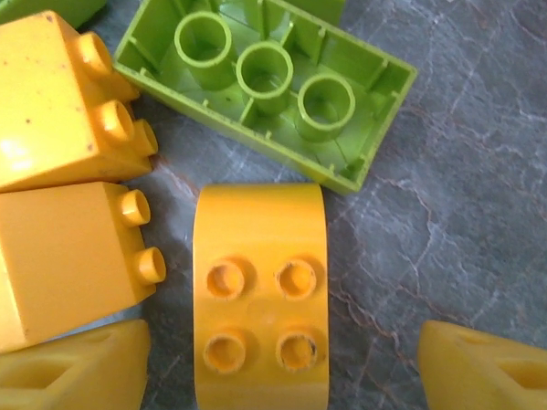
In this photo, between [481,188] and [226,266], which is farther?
[481,188]

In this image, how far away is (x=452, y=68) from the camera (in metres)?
0.103

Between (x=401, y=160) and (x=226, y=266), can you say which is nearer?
(x=226, y=266)

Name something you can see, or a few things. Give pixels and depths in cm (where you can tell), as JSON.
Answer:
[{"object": "upturned lime brick", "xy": [262, 88]}, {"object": "rounded yellow brick", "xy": [260, 307], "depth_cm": 8.2}]

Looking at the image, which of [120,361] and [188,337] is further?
[188,337]

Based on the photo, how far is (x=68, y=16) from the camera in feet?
0.321

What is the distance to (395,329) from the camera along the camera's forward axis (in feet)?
0.333

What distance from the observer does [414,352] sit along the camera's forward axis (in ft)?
0.332

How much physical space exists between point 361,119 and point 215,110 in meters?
0.042

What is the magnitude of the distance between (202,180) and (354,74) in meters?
0.052

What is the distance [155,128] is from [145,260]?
3.9 cm

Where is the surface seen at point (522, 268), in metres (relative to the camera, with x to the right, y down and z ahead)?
(0.073, 0.019, 0.101)

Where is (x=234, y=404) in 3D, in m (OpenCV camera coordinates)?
(-0.009, 0.048, 0.085)

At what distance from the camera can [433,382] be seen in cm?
8.4

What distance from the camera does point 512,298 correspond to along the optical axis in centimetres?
10.1

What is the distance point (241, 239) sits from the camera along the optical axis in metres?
0.084

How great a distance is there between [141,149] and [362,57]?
0.060 metres

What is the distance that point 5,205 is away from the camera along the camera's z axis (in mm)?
73
